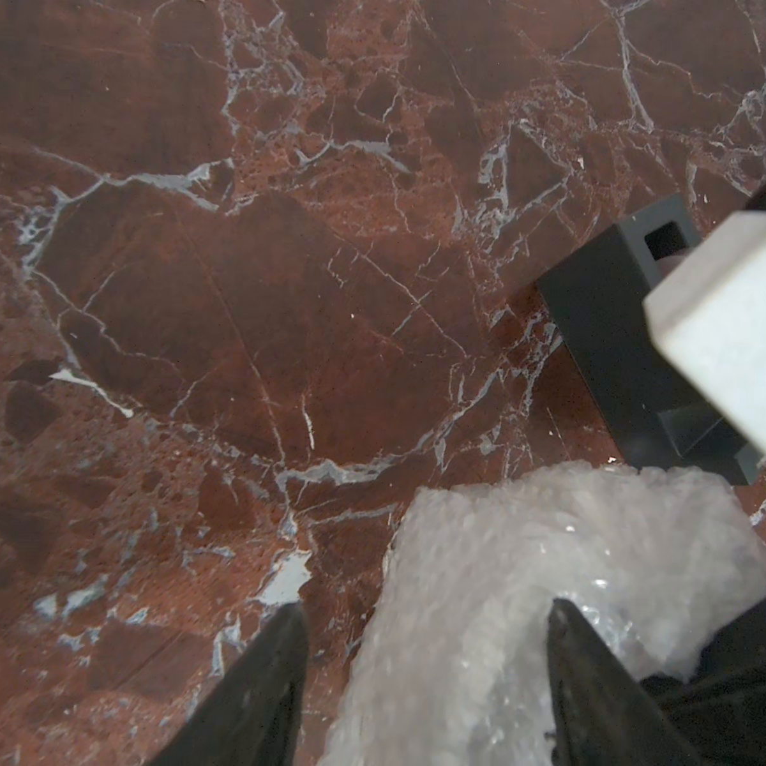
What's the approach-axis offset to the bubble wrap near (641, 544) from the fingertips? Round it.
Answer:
~0.02 metres
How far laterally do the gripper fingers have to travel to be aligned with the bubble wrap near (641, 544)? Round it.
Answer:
right by 0.06 metres
